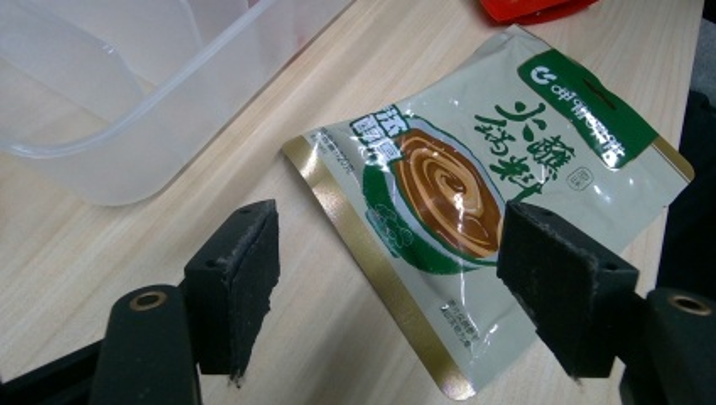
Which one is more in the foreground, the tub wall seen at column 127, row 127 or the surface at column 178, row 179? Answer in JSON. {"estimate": "tub wall seen at column 127, row 127"}
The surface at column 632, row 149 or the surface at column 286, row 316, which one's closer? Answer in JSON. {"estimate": "surface at column 286, row 316"}
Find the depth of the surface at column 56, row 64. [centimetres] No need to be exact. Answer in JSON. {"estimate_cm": 14}
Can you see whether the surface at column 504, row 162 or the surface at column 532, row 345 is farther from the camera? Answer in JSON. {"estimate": "surface at column 504, row 162"}
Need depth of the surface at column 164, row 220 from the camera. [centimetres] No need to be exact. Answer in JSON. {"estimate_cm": 15}
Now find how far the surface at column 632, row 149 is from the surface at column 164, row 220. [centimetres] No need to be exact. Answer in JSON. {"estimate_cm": 23}
